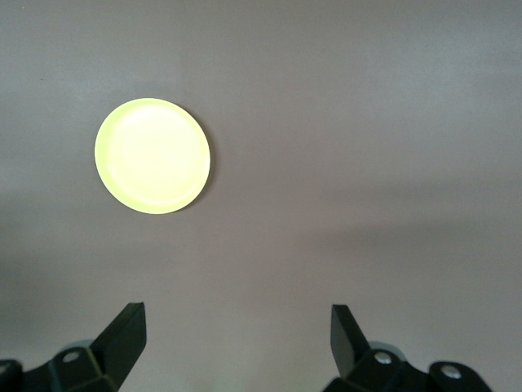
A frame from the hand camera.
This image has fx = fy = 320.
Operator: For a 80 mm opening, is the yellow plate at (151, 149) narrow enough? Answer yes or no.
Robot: No.
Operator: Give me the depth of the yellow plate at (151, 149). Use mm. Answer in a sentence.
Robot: The yellow plate at (151, 149) sits 518 mm from the camera.
